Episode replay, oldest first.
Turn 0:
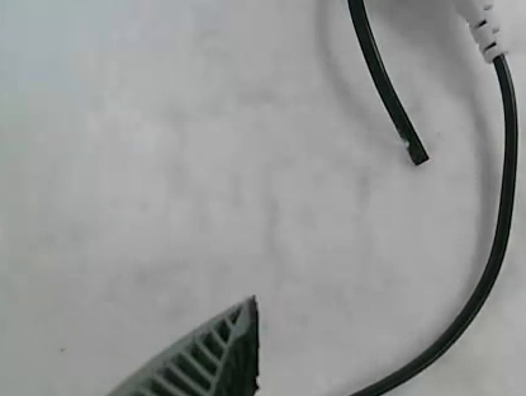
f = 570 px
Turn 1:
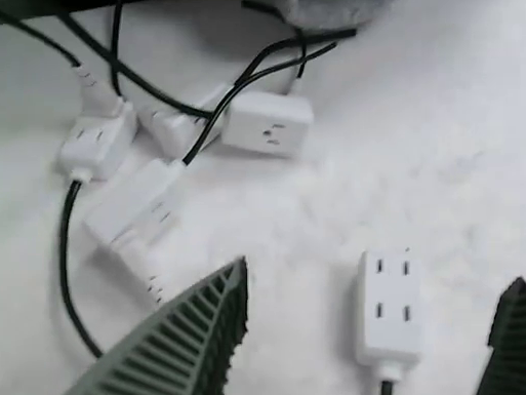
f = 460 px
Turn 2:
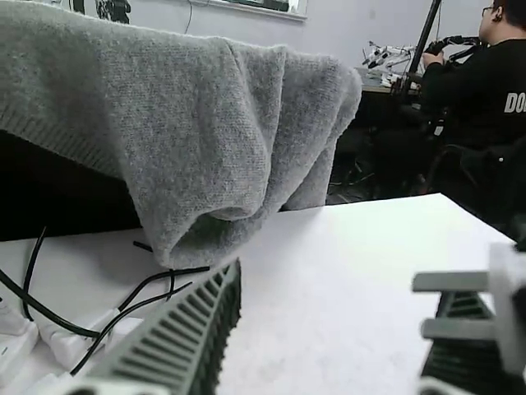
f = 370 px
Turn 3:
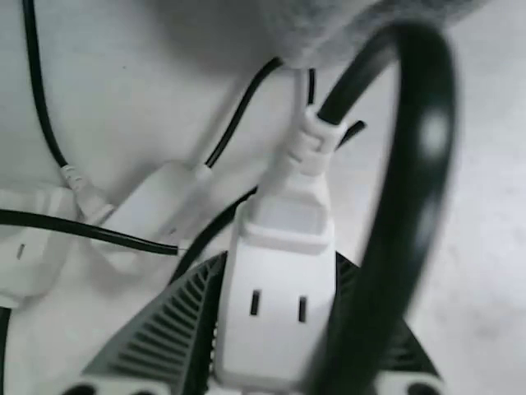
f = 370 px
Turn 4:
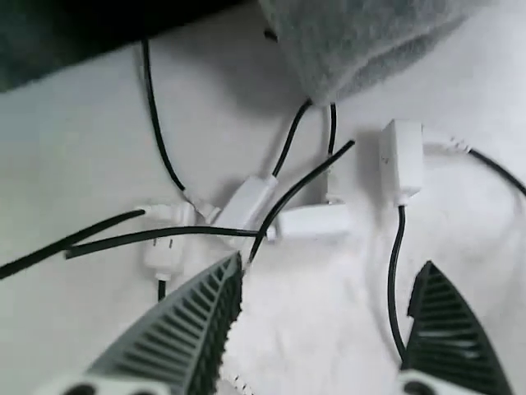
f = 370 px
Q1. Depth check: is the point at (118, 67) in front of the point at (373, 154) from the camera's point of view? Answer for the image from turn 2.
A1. Yep.

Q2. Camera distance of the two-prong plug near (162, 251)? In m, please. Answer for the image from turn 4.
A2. 0.258 metres.

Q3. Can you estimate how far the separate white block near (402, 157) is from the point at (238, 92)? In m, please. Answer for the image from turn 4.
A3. 0.137 metres.

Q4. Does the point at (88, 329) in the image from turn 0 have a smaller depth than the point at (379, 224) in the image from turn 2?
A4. Yep.

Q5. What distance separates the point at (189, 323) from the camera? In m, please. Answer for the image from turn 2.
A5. 0.094 metres.

